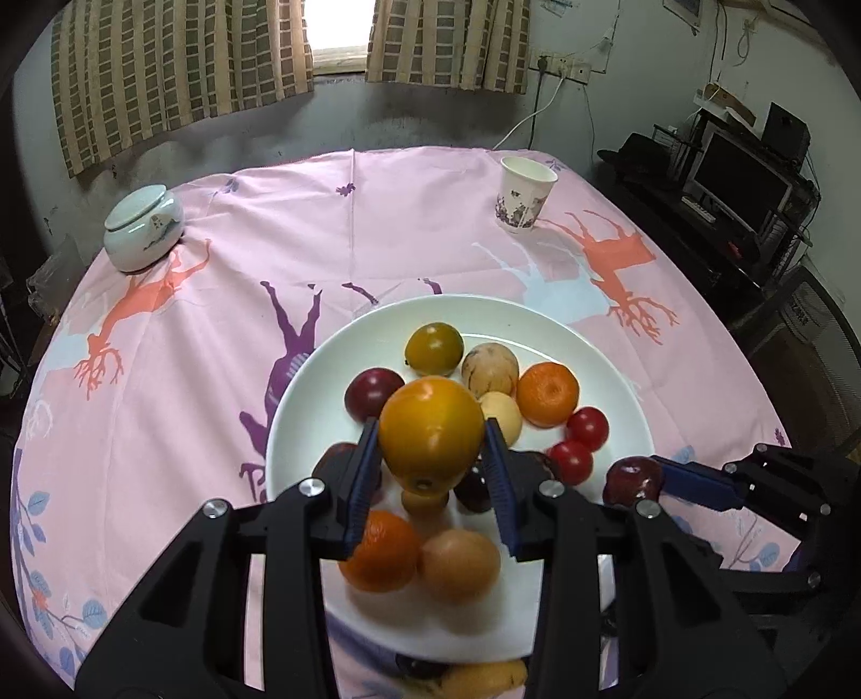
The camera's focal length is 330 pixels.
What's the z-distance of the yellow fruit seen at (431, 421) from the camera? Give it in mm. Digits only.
101
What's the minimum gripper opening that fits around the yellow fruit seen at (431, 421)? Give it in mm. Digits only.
38
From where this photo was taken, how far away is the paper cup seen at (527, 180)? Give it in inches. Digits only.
13.0
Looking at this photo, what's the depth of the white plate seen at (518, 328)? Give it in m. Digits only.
0.262
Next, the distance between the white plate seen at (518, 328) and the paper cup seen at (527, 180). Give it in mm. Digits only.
188
